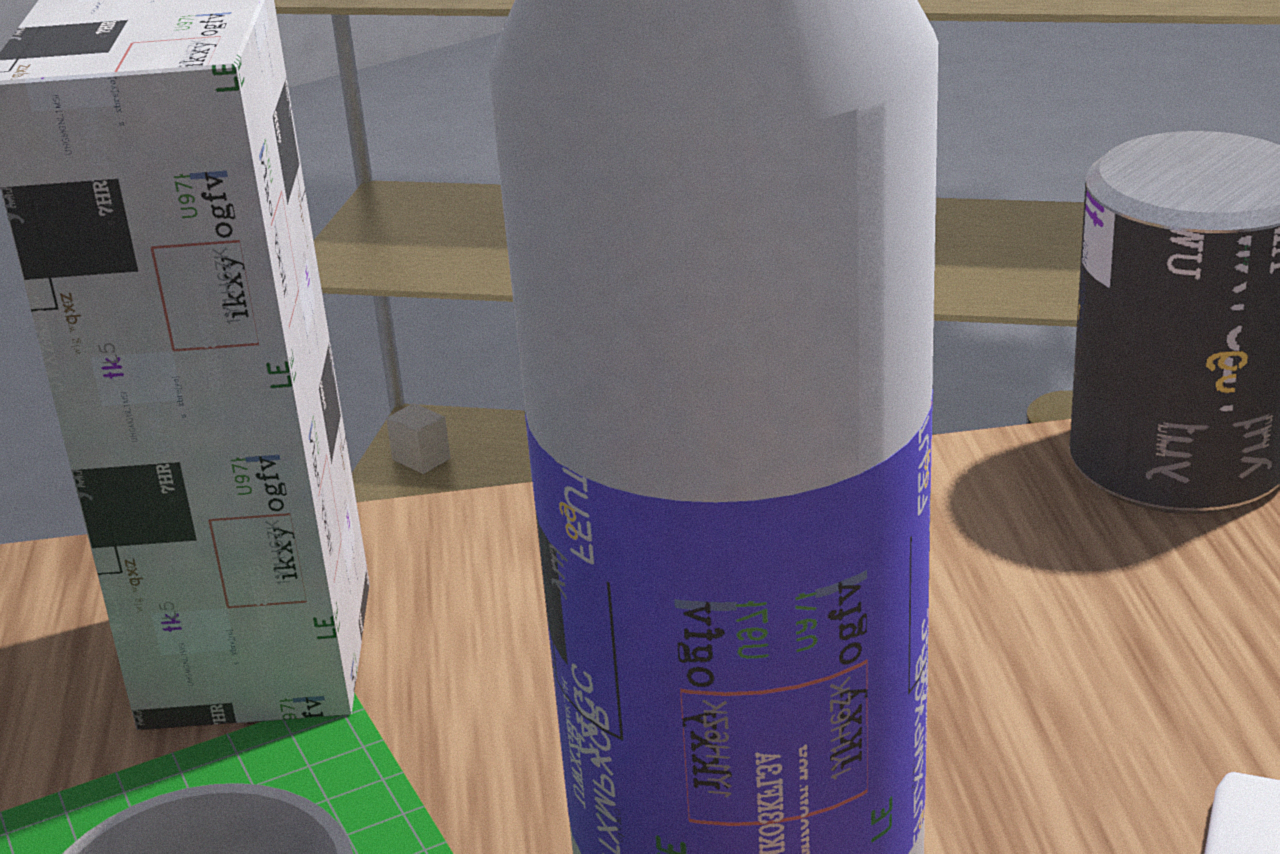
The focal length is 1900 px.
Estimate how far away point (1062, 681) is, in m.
0.565
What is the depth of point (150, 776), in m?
0.553
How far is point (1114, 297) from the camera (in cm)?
61.0
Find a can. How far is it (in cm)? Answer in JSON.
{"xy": [1180, 323], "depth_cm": 59.8}
